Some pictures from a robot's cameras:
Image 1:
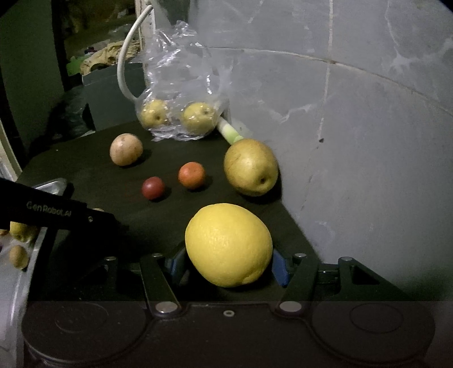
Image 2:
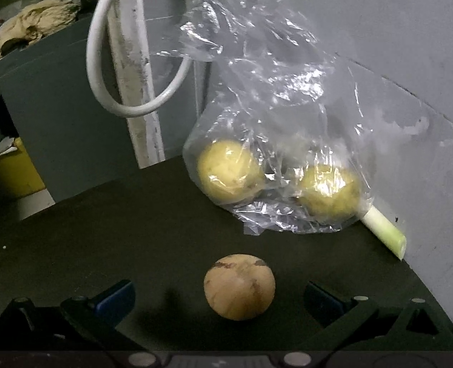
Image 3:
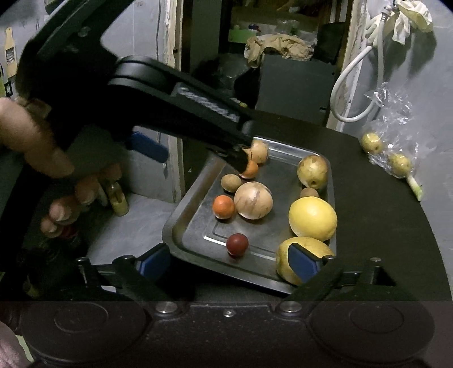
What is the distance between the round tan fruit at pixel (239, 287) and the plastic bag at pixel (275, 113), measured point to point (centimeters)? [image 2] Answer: 12.7 centimeters.
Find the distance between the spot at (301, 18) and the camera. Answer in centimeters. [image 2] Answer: 22.0 centimeters.
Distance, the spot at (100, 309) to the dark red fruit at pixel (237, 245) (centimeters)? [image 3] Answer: 18.8 centimeters.
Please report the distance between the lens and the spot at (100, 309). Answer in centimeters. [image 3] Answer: 4.8 centimeters.
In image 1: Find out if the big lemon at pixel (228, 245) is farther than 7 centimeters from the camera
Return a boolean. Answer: True
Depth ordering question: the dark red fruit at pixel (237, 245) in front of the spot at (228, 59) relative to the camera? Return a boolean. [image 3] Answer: True
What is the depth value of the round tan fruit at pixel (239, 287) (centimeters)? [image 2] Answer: 16.4 centimeters.
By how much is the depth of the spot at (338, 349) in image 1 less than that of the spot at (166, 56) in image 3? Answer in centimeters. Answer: 70.6 centimeters.
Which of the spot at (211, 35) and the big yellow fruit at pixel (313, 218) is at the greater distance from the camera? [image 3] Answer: The spot at (211, 35).
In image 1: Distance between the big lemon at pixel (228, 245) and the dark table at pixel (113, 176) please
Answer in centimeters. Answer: 23.6 centimeters.
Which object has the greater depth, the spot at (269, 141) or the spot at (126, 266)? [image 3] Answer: The spot at (269, 141).
